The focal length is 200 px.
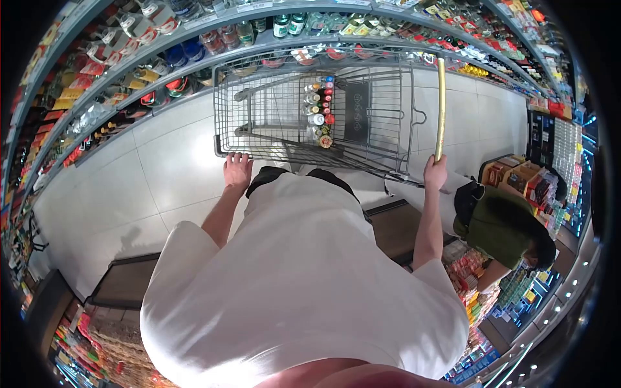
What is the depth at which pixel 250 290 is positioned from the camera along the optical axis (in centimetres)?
19.3

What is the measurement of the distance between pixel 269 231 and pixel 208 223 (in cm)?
21.3

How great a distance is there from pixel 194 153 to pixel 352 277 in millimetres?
1374

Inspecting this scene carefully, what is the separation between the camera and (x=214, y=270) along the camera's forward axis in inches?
8.50

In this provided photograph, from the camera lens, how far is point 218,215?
0.487m

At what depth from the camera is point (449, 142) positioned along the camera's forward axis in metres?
1.452

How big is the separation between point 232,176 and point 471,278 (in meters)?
1.325

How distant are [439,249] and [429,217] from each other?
102mm

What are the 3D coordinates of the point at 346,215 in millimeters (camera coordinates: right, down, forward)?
(103, 46, 457)

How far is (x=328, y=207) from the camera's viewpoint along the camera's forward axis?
0.453m

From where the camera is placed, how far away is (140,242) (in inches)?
53.63

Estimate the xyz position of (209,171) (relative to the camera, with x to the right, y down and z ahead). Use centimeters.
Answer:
(-66.0, -17.7, 129.9)

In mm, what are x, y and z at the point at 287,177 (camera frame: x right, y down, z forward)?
(-42, -54, 576)

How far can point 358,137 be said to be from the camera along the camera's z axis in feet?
2.789

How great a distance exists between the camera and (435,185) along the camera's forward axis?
539 mm

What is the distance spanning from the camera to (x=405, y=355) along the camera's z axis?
135 mm

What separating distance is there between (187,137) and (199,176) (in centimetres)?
30.0
